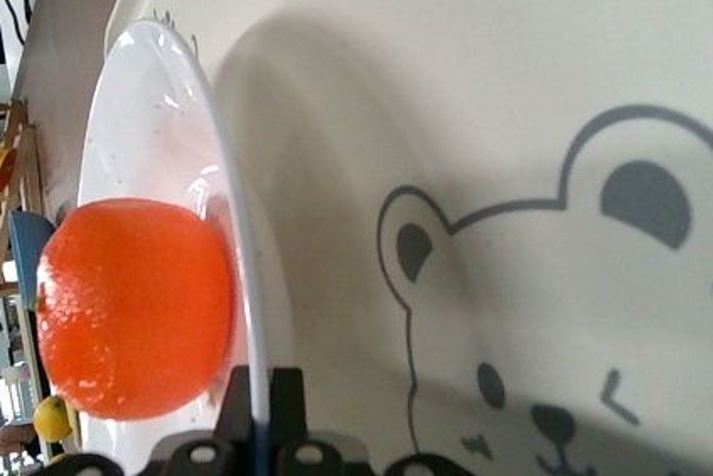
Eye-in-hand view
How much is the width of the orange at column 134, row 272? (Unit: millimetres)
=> 58 mm
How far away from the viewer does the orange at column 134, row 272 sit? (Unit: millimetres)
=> 193 mm
